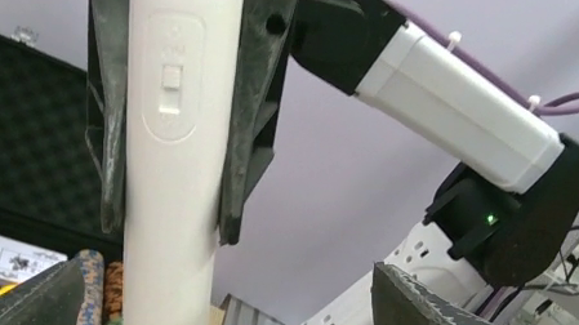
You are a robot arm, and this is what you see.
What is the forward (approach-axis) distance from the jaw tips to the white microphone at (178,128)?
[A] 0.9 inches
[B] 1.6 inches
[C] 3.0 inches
B
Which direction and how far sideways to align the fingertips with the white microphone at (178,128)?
0.6 inches to the left
